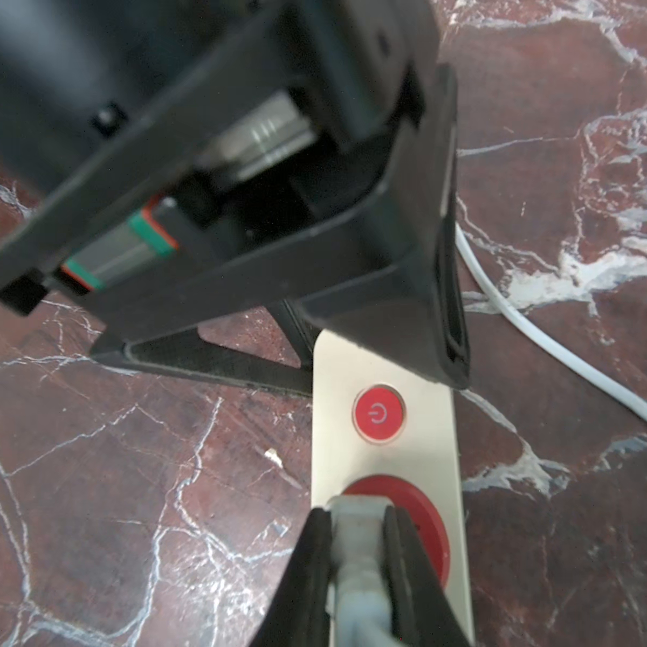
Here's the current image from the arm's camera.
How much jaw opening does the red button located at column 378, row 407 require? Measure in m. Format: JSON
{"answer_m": 0.016}
